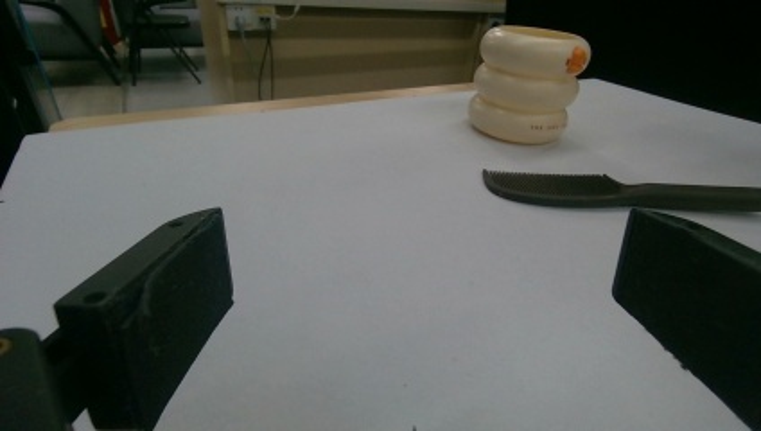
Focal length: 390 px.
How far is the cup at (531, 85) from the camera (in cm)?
36.8
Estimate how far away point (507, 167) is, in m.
0.346
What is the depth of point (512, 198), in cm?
29.6
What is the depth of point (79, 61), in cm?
318.9
